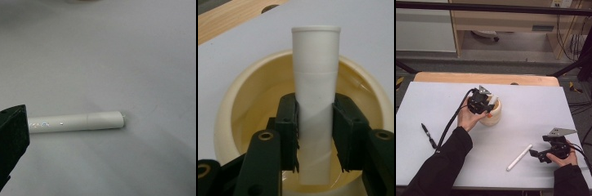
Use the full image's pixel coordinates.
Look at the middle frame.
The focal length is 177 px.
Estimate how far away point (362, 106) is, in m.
0.106
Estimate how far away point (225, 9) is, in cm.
32.4
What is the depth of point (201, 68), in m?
0.230
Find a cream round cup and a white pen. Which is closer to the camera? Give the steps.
Cream round cup: pixel (245, 98), depth ≈ 11.0 cm
White pen: pixel (316, 101), depth ≈ 8.6 cm
Depths: 8.6 < 11.0
Answer: white pen
